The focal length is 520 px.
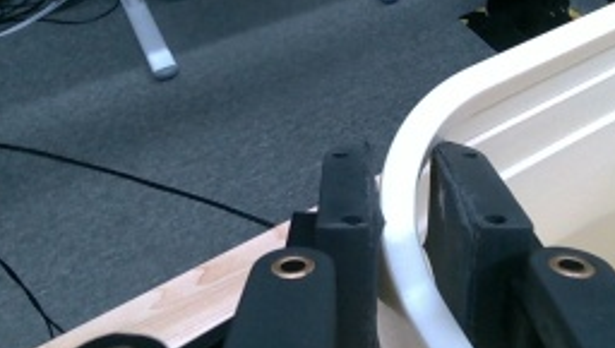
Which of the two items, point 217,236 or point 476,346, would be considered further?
point 217,236

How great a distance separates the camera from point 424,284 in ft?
0.284

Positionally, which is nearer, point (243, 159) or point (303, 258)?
point (303, 258)

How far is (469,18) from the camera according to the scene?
1572 millimetres

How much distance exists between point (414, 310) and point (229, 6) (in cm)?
172.8

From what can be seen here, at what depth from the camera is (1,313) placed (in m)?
1.110

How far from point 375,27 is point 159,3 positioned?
2.329 ft

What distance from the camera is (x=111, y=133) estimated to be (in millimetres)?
1390

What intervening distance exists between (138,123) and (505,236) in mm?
1416

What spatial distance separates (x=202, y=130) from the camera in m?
1.372

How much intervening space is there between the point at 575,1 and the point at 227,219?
1189 millimetres

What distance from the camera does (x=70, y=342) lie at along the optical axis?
1.358 ft

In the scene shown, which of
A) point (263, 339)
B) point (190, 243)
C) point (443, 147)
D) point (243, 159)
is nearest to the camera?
point (263, 339)

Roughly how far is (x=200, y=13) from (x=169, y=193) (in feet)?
2.288

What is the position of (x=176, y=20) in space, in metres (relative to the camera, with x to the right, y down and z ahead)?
(-0.408, -0.485, 1.662)

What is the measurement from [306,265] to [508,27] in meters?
1.622

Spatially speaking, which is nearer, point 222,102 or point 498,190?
point 498,190

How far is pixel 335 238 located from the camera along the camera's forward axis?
0.261ft

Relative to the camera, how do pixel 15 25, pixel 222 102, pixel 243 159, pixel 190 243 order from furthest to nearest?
1. pixel 15 25
2. pixel 222 102
3. pixel 243 159
4. pixel 190 243

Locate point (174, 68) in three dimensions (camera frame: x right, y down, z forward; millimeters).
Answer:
(-372, -299, 1495)

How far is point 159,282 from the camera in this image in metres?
1.127

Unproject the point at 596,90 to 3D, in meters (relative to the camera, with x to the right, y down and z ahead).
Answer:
(0.096, -0.028, 0.164)

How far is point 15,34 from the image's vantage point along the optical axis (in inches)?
65.34
